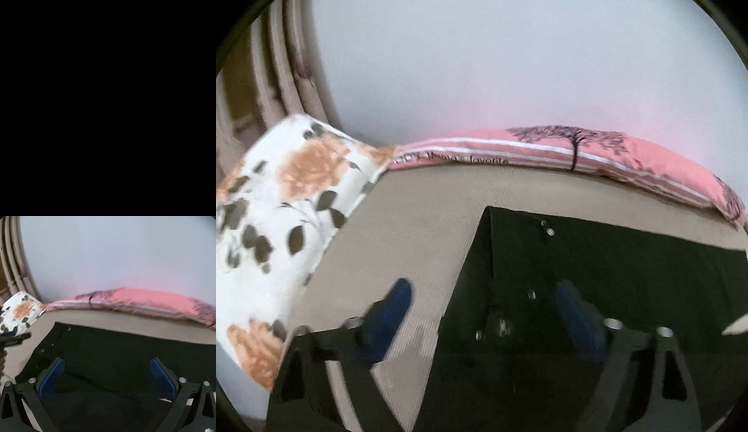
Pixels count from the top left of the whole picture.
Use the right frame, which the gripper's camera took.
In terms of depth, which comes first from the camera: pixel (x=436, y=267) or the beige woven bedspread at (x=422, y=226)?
pixel (x=436, y=267)
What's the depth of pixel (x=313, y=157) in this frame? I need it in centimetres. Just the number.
30.5
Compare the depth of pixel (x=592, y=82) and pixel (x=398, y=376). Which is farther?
pixel (x=592, y=82)
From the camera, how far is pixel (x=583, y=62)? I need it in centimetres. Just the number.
31.7
